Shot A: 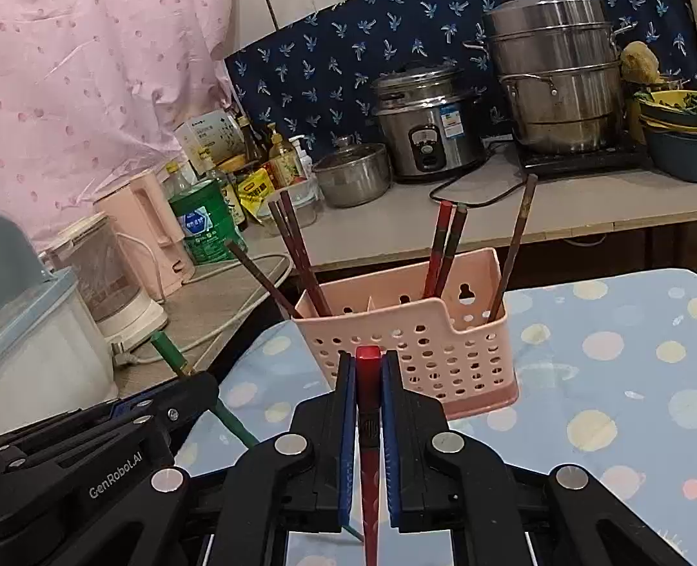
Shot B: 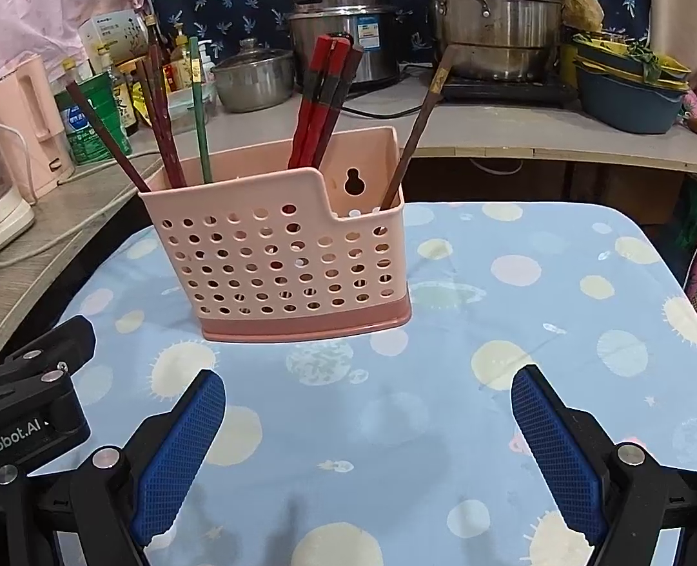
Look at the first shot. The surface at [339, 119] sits 47 in from the camera.
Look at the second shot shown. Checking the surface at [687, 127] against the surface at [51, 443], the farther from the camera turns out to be the surface at [687, 127].
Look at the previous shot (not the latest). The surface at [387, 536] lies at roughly 11 in from the camera.
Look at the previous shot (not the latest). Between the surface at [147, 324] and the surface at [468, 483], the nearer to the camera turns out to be the surface at [468, 483].
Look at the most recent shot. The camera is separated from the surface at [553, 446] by 3 in.
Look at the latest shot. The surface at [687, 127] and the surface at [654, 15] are 13 in apart.
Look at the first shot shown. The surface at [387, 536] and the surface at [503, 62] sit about 32 in from each other.
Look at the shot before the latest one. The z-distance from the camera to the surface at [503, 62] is 26 in.
